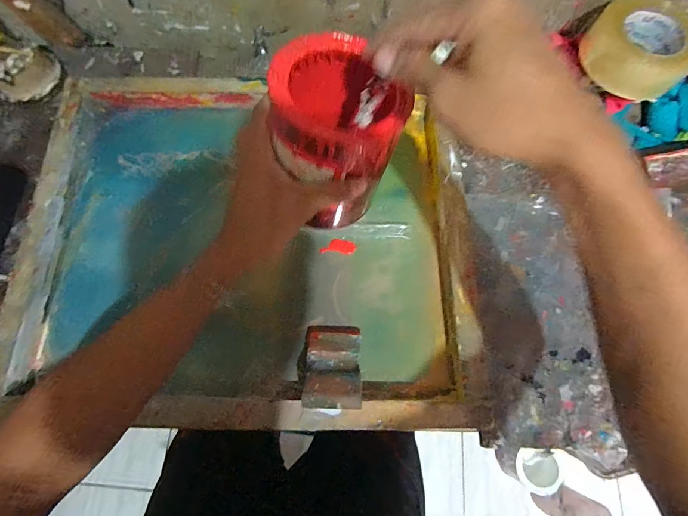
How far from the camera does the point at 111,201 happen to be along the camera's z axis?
505 mm

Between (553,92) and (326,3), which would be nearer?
(553,92)

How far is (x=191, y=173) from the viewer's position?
1.701 feet

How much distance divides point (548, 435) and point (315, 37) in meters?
0.478

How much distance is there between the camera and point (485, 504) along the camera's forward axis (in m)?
0.964

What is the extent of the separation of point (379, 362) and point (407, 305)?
3.11 inches

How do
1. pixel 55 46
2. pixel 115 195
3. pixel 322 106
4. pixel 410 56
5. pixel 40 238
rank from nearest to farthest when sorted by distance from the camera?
pixel 410 56 → pixel 322 106 → pixel 40 238 → pixel 115 195 → pixel 55 46

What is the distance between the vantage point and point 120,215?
1.640ft

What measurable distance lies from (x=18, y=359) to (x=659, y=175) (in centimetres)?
82.6

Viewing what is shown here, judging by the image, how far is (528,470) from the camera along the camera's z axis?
0.894 meters

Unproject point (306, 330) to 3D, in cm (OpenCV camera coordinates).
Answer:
(-4.6, 8.8, 45.5)

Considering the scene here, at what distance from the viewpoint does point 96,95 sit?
20.42 inches

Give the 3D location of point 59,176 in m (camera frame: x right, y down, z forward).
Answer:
(-0.382, -0.110, 0.489)

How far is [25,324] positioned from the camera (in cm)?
42.8

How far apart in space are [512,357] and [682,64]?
0.427 metres

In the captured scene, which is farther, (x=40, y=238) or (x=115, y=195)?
(x=115, y=195)

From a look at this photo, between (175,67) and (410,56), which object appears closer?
(410,56)

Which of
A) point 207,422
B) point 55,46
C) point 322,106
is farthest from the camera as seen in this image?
point 55,46

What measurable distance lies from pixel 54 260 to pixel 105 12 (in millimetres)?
420

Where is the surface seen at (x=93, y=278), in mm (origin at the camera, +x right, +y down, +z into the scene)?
(-323, 26, 474)

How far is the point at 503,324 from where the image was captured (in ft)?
1.510

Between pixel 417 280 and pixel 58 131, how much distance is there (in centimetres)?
52.9

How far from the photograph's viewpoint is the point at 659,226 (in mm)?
171
